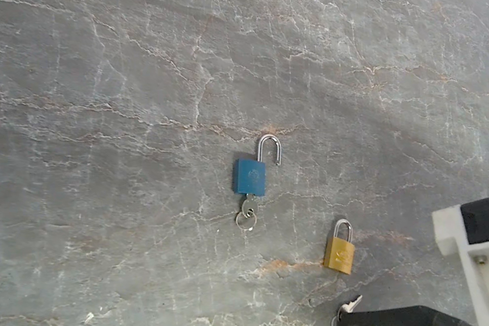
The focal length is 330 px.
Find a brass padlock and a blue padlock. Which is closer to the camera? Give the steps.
Brass padlock: pixel (339, 249), depth ≈ 28.0 cm
Blue padlock: pixel (250, 169), depth ≈ 25.4 cm
Comparison: 25.4 < 28.0
Closer: blue padlock
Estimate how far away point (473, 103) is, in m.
0.436
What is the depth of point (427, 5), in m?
0.427
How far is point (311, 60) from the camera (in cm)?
31.7
